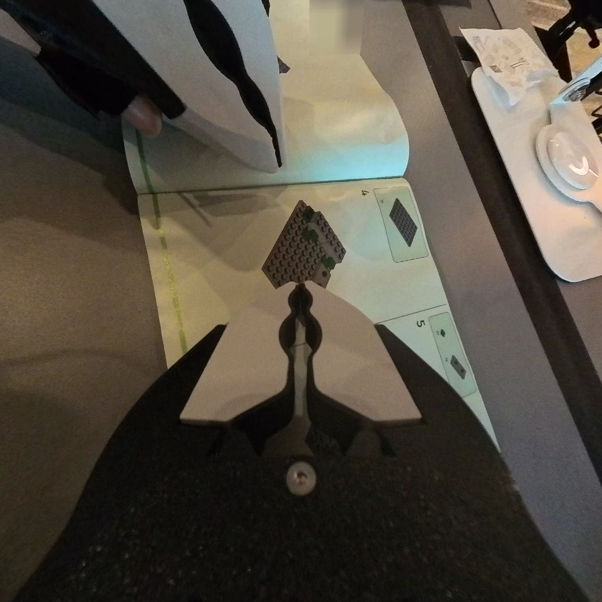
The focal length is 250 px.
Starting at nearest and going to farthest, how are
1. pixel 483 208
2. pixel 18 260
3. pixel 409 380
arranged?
pixel 409 380 < pixel 18 260 < pixel 483 208

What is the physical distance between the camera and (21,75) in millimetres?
136

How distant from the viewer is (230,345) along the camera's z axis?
0.09 meters

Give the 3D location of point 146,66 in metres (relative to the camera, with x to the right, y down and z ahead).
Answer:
(-0.052, -0.079, 0.085)

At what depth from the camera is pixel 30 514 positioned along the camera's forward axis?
0.10 m

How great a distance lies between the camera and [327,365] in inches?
3.11

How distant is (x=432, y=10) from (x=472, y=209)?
0.23 meters

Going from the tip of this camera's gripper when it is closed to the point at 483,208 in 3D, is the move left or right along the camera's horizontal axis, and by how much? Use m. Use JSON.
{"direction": "right", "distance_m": 0.153}

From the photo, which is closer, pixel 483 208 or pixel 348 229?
pixel 348 229

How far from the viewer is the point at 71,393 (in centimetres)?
11.2

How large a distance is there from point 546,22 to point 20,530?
11.493ft

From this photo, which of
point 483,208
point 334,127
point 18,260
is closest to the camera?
point 18,260

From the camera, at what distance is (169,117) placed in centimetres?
10.1

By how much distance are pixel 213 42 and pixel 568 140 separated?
1.111 feet

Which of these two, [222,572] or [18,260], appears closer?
[222,572]

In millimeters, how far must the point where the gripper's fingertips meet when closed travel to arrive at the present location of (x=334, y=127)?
107

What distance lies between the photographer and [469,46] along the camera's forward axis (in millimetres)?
261

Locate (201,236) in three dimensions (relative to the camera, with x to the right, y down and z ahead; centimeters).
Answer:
(-5.5, -3.5, 14.0)

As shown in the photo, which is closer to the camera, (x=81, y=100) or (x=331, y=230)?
(x=81, y=100)

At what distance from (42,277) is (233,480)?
0.14m

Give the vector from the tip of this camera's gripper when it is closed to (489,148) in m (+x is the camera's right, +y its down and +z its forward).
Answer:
(0.173, -0.132, 0.088)

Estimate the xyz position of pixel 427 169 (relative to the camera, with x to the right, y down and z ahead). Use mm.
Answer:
(102, -106, 204)

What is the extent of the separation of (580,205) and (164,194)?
14.31 inches

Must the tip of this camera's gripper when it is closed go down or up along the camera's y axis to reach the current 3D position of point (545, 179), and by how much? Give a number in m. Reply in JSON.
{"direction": "up", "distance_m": 0.106}

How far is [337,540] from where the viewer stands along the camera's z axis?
42 millimetres

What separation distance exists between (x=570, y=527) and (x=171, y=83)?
0.33 meters

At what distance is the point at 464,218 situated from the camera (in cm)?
20.3
